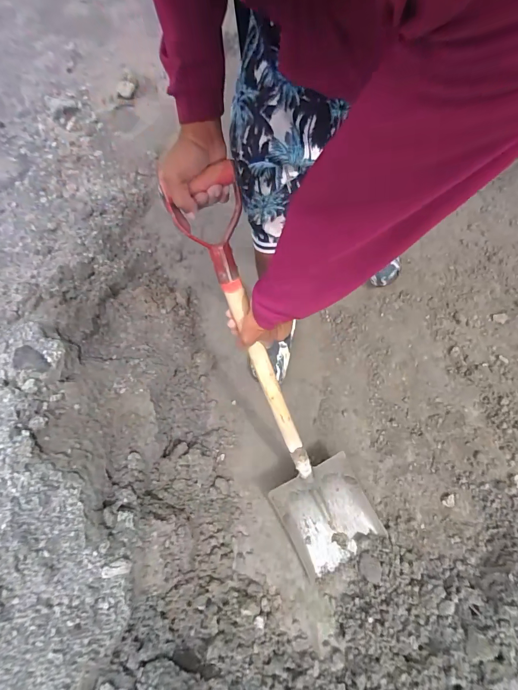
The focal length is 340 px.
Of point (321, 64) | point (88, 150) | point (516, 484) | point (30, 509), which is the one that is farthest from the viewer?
point (88, 150)

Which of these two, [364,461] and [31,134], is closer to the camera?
[364,461]

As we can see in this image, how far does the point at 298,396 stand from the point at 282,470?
22.1 centimetres

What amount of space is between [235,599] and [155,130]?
174.0 centimetres

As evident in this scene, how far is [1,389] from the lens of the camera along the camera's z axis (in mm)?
784

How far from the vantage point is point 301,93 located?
0.467 metres

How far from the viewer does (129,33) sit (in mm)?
1795

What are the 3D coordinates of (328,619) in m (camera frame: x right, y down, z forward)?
(0.183, 0.722, 0.900)

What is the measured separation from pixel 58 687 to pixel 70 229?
132.8 cm

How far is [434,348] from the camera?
1122 mm

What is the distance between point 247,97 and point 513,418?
1137mm

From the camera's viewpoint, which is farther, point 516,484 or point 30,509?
point 516,484

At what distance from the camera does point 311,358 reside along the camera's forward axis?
1.109m

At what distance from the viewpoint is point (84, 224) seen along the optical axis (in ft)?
4.347

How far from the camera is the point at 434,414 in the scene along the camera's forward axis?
1.069m

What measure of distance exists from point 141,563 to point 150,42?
2298 millimetres

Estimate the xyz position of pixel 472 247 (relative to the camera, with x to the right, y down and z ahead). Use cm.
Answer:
(77.3, -35.2, 124.1)

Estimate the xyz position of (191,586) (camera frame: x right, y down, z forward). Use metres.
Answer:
(-0.175, 0.623, 0.884)

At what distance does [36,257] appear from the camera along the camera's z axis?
1248 millimetres

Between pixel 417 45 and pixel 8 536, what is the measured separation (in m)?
0.944

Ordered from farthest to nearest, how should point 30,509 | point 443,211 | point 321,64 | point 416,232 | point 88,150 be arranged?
1. point 88,150
2. point 30,509
3. point 321,64
4. point 416,232
5. point 443,211

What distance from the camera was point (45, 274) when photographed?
1.190m

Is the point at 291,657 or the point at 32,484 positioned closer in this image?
the point at 32,484
